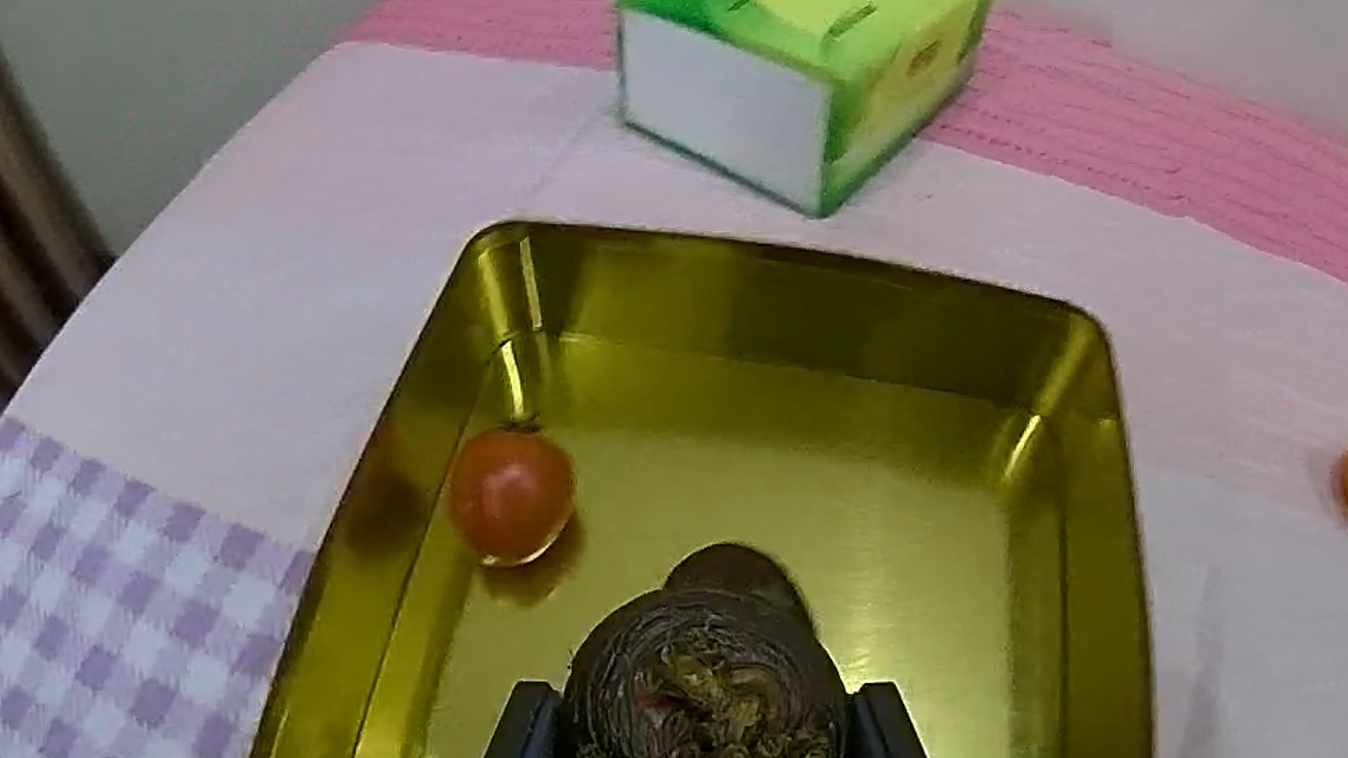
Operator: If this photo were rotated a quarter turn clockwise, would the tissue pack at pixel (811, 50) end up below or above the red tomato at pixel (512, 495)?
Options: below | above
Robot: below
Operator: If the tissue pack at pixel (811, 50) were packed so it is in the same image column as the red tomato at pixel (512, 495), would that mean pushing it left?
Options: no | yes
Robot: yes
